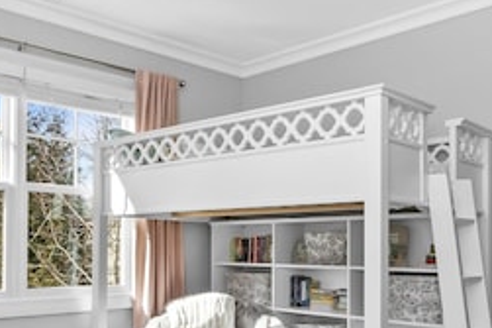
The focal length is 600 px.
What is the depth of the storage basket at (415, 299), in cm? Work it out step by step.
Edge pixels: (389, 300), (440, 300)
Physical size ≈ 29.8 cm
Size in the image = 440 - 389 = 51 px
Depth = focal length · physical size / size in the image = 600 · 29.8 / 51 = 350.6 cm
